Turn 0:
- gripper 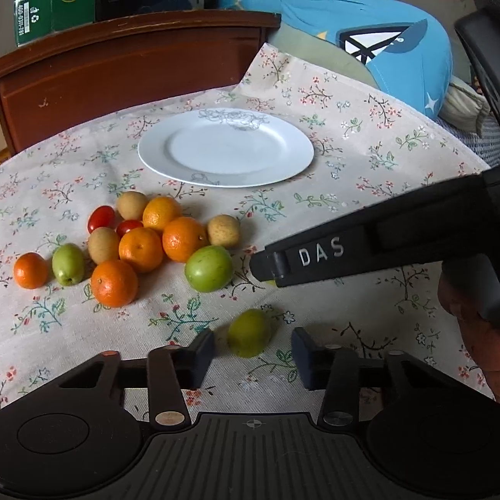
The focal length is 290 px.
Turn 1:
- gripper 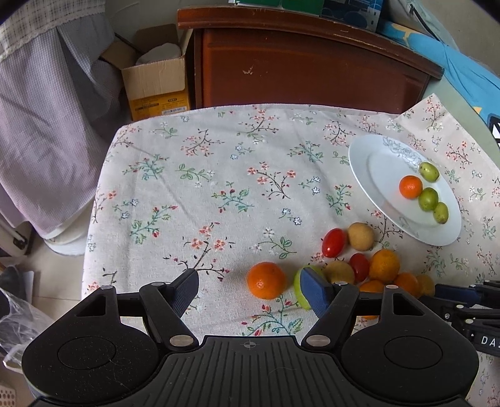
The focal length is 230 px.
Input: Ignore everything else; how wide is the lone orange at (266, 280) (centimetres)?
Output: I'd put it at 3.1 centimetres.
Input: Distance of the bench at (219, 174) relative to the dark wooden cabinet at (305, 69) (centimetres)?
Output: Estimated: 21.4 centimetres.
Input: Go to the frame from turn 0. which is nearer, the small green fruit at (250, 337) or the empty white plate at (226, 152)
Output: Looks like the small green fruit.
